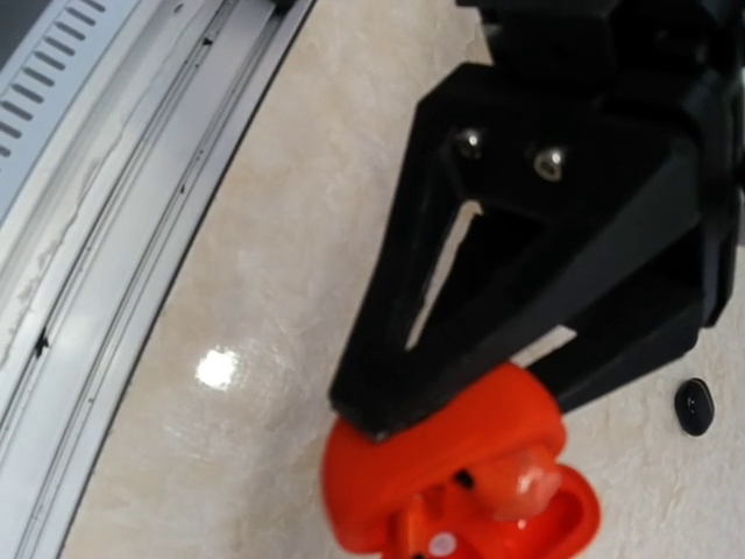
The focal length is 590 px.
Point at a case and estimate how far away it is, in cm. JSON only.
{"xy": [442, 478], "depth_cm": 10.0}
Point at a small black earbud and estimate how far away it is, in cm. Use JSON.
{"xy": [693, 407], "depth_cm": 51.5}
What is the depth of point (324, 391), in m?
0.34
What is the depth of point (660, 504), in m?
0.50
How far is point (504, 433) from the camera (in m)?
0.10
